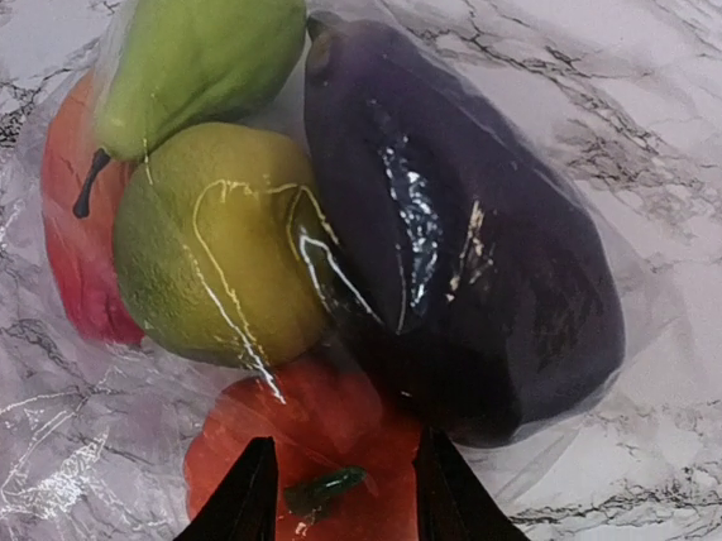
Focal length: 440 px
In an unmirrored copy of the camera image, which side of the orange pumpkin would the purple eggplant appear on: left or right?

Right.

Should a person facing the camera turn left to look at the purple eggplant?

Yes.

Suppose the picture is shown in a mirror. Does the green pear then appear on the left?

No.

